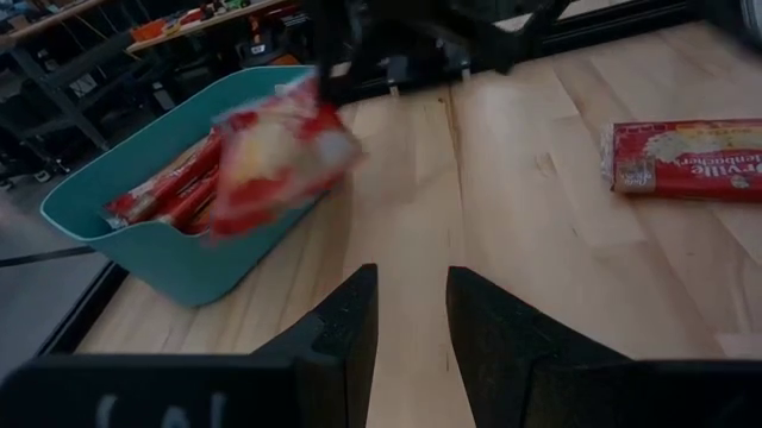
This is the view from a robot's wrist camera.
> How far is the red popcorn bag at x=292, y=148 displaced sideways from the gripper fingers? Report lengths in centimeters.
Just about 6.6 cm left.
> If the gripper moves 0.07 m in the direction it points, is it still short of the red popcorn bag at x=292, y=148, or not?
yes
